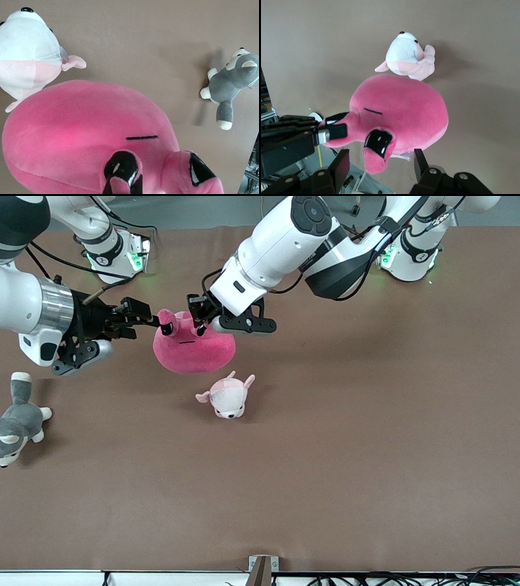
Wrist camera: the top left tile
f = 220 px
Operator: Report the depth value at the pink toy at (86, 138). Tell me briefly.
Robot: Around 17.0 centimeters.
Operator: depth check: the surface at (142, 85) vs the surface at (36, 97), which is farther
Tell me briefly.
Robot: That's the surface at (142, 85).
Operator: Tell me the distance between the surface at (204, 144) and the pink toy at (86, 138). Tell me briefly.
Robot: Looks like 74.5 centimeters.
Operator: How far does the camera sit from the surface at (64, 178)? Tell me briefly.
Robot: About 16.4 centimeters.
